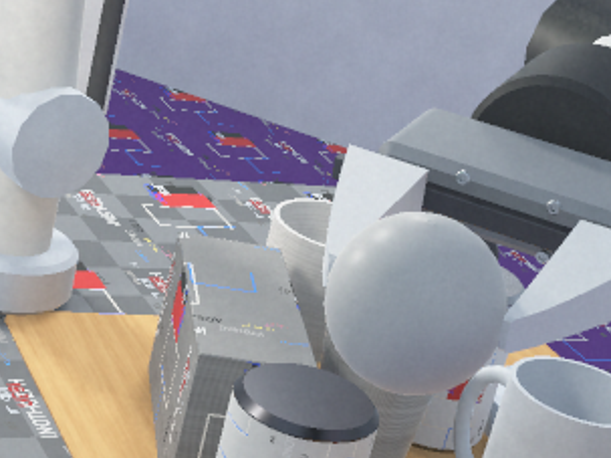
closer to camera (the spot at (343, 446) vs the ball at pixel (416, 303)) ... ball at pixel (416, 303)
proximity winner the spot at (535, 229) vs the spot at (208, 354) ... spot at (535, 229)
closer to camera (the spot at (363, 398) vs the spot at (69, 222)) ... spot at (363, 398)
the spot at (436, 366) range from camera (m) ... 0.471
